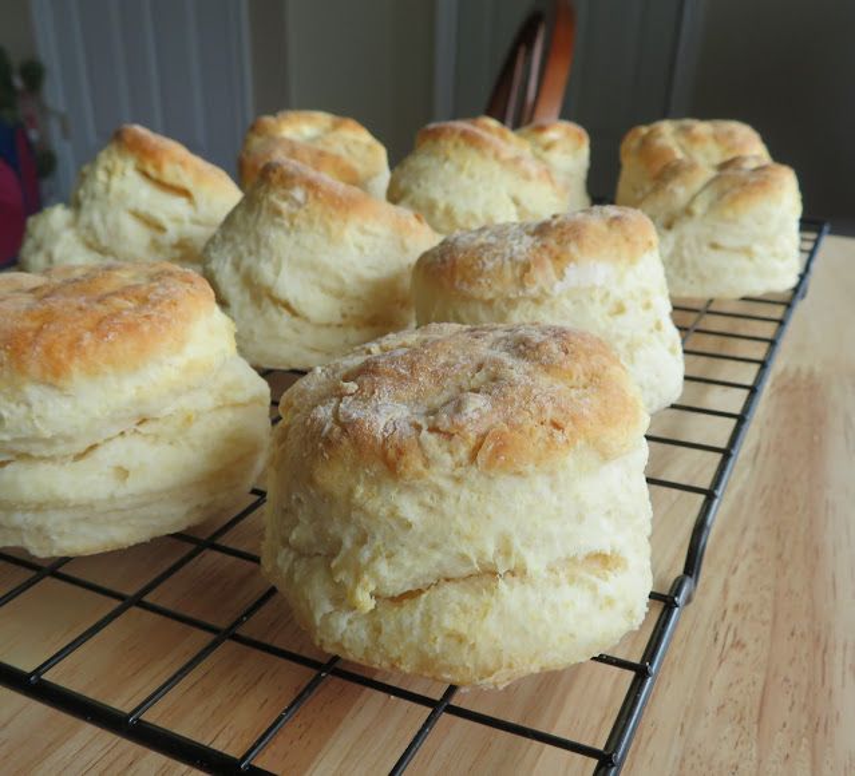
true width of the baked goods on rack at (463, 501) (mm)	65
